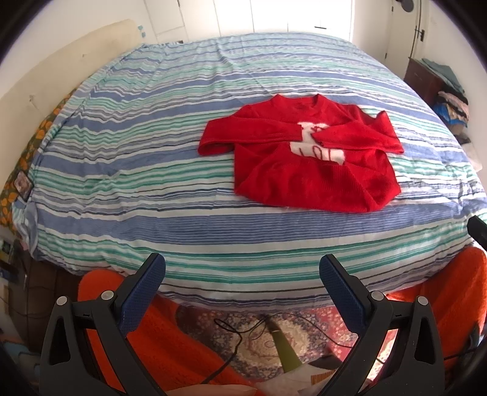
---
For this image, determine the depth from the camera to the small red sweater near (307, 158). 33.2 cm
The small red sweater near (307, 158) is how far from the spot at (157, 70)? 95.6 cm
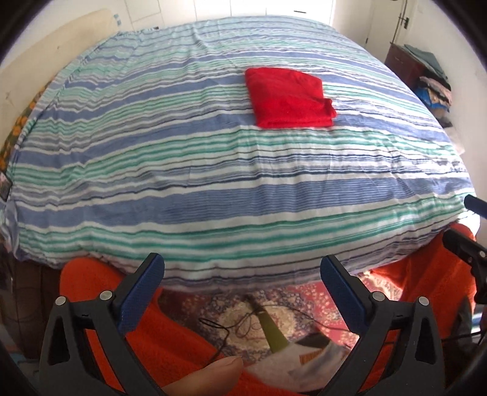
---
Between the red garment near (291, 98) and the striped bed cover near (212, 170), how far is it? 22.8 cm
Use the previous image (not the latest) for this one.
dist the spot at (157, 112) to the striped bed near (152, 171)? 26.3 cm
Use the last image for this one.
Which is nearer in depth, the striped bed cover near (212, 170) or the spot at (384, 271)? the striped bed cover near (212, 170)
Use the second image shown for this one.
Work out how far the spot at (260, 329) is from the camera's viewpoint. 54.9 cm
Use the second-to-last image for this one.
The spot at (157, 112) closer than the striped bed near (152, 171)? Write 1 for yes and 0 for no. 0
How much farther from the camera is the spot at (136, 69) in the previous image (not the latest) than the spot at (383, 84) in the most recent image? 28.6 cm
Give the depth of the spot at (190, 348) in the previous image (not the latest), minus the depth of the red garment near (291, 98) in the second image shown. -16.0 cm
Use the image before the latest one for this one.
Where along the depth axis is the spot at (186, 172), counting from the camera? 37.1 cm
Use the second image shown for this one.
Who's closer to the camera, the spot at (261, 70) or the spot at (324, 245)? the spot at (324, 245)
